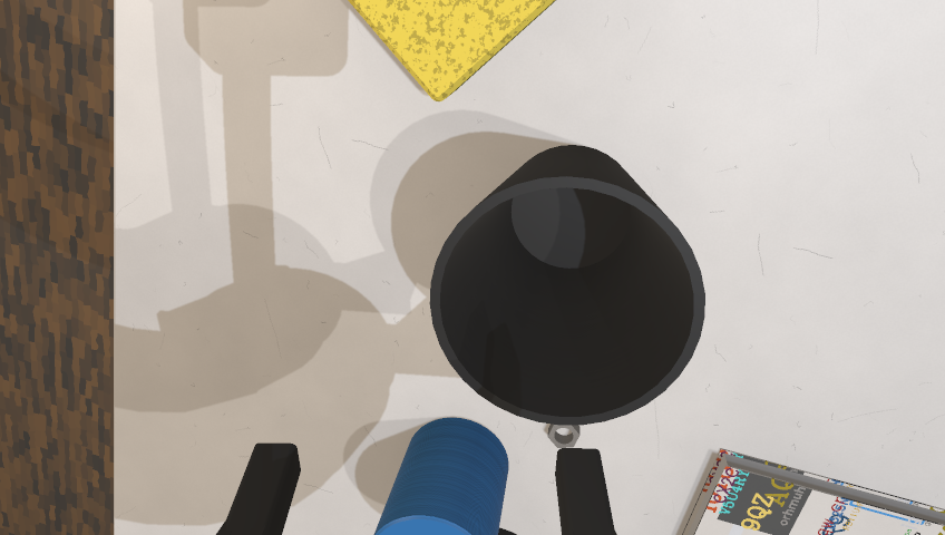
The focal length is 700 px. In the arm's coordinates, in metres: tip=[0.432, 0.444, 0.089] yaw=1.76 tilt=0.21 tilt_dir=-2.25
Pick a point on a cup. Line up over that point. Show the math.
Cup: at (567, 292)
Spot straight below the gripper: (472, 325)
Gap right in the image ≈ 0.029 m
Gap up in the image ≈ -0.010 m (measured in the arm's xy plane; from this camera angle, the point appears above the landing spot)
Image right, in the arm's axes = (cos(yaw), sin(yaw)) = (cos(1.76), sin(1.76)) = (-0.188, 0.982)
Image up, in the arm's axes = (-sin(yaw), cos(yaw)) = (-0.982, -0.188)
Move = gap right * image right + gap up * image up = 0.029 * (-0.188, 0.982) + (-0.010) * (-0.982, -0.188) = (0.004, 0.030) m
New position = tip + move = (0.432, 0.444) + (0.004, 0.030) = (0.436, 0.474) m
Length of the move = sqrt(0.004^2 + 0.030^2) = 0.030 m
Lined up to begin with (within 0.02 m)? 0.030 >= 0.02, so no
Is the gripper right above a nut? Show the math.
Nut: at (562, 438)
Spot straight below the gripper: (472, 325)
Gap right in the image ≈ 0.031 m
Gap up in the image ≈ -0.093 m
Image right, in the arm's axes = (cos(yaw), sin(yaw)) = (cos(1.76), sin(1.76)) = (-0.188, 0.982)
Image up, in the arm's axes = (-sin(yaw), cos(yaw)) = (-0.982, -0.188)
Move = gap right * image right + gap up * image up = 0.031 * (-0.188, 0.982) + (-0.093) * (-0.982, -0.188) = (0.085, 0.048) m
New position = tip + move = (0.432, 0.444) + (0.085, 0.048) = (0.517, 0.492) m
Length of the move = sqrt(0.085^2 + 0.048^2) = 0.098 m
Lined up (within 0.02 m)? 0.098 >= 0.02, so no
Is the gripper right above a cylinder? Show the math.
Cylinder: at (448, 483)
Spot straight below the gripper: (472, 325)
Gap right in the image ≈ -0.014 m
Gap up in the image ≈ -0.088 m
Image right, in the arm's axes = (cos(yaw), sin(yaw)) = (cos(1.76), sin(1.76)) = (-0.188, 0.982)
Image up, in the arm's axes = (-sin(yaw), cos(yaw)) = (-0.982, -0.188)
Move = gap right * image right + gap up * image up = -0.014 * (-0.188, 0.982) + (-0.088) * (-0.982, -0.188) = (0.089, 0.003) m
New position = tip + move = (0.432, 0.444) + (0.089, 0.003) = (0.521, 0.447) m
Length of the move = sqrt(0.089^2 + 0.003^2) = 0.089 m
Lined up (within 0.02 m)? 0.089 >= 0.02, so no
